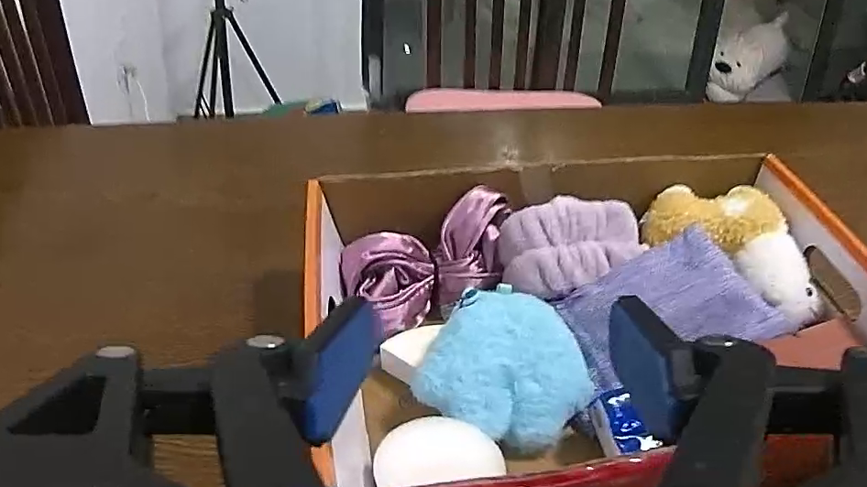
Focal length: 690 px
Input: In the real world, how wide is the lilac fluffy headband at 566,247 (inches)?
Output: 2.2in
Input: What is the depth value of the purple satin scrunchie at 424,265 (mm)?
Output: 401mm
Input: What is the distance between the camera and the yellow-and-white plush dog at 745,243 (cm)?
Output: 42.2cm
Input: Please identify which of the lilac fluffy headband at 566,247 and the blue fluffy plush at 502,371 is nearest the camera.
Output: the blue fluffy plush
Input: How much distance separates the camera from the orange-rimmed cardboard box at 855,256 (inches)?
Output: 15.1in
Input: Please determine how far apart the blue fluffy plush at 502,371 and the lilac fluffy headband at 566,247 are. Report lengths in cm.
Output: 10.2cm
